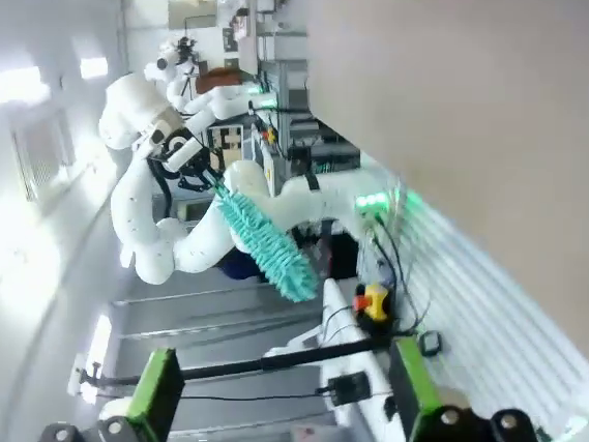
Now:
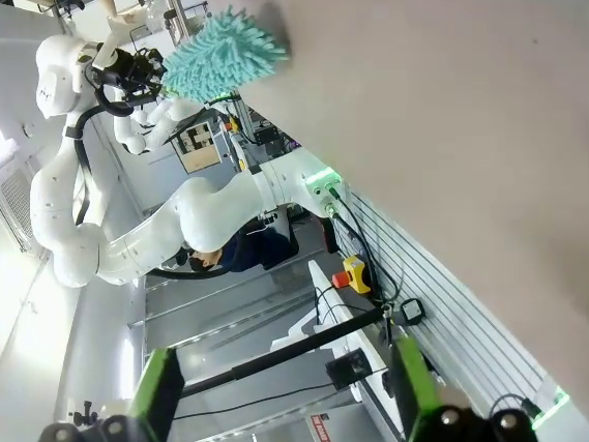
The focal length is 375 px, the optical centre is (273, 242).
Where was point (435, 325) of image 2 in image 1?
[449, 359]
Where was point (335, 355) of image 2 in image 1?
[327, 375]
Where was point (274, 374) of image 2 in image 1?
[242, 385]
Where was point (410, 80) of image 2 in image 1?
[540, 132]
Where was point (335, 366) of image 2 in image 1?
[337, 383]
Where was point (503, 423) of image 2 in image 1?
on the gripper
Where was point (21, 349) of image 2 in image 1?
[3, 295]
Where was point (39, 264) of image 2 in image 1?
[41, 216]
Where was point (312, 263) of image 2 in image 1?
[328, 281]
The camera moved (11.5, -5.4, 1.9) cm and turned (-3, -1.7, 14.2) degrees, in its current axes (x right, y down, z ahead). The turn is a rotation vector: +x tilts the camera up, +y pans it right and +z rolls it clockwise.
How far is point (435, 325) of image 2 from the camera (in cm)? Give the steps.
Match in image 1: (449, 359)
Lens distortion: too large to triangulate
Estimated depth ≈ 67.0 cm
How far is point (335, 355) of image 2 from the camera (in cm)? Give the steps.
Match in image 1: (327, 375)
Lens distortion: too large to triangulate
Estimated depth ≈ 130.2 cm
